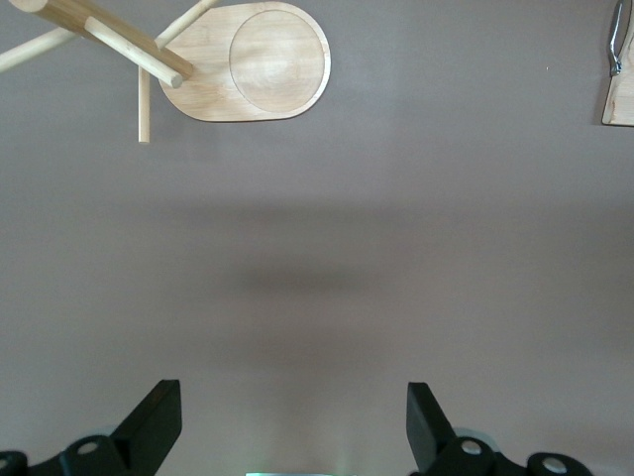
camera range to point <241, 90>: 19.2 inches.
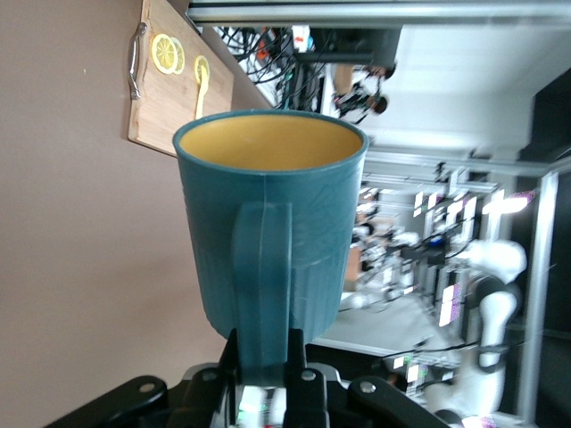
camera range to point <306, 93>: 59.5 inches.
